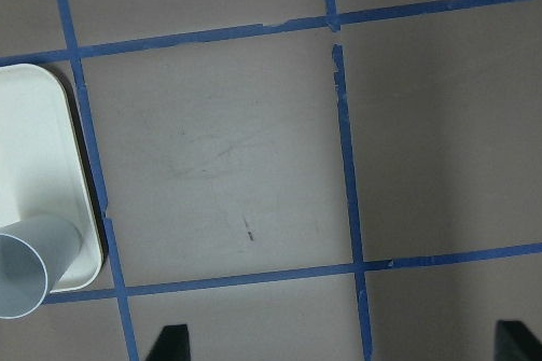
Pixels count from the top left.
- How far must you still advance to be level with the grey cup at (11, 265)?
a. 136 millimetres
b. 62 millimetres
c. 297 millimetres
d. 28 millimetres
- c
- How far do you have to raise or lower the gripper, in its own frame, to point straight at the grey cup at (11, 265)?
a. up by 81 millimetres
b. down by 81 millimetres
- b
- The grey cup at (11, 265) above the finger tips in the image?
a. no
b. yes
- b
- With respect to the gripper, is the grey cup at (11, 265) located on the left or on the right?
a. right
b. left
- b
